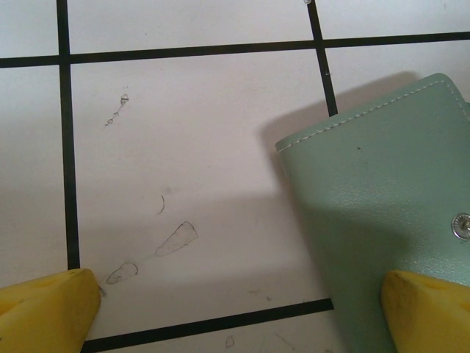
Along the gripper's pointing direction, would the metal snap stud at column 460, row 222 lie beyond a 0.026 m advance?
nope
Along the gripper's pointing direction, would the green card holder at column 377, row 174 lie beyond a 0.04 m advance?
nope
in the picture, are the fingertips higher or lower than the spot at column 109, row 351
higher
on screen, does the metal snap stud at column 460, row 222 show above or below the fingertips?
above
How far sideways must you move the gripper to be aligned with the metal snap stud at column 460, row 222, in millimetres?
74 mm to the right
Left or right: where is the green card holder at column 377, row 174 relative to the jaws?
right
